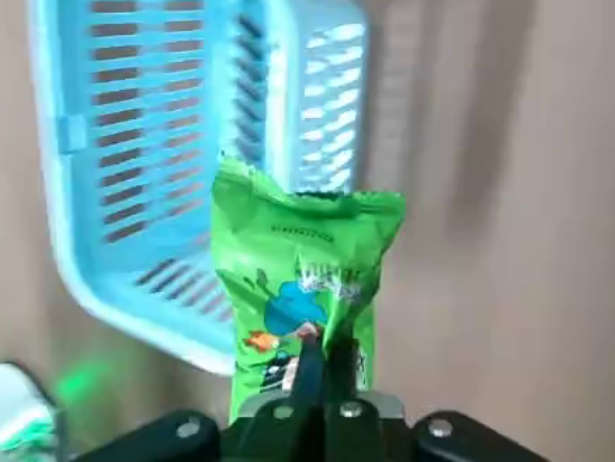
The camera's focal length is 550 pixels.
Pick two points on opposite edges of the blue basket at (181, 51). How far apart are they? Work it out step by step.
Physical size ≈ 26.6 cm
Edges: (41, 140), (353, 169)
Size in pixels = √((353 - 41)² + (169 - 140)²) = 313 px
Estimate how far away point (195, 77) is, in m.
0.546
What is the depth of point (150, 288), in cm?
50.1
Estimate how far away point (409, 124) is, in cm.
50.2
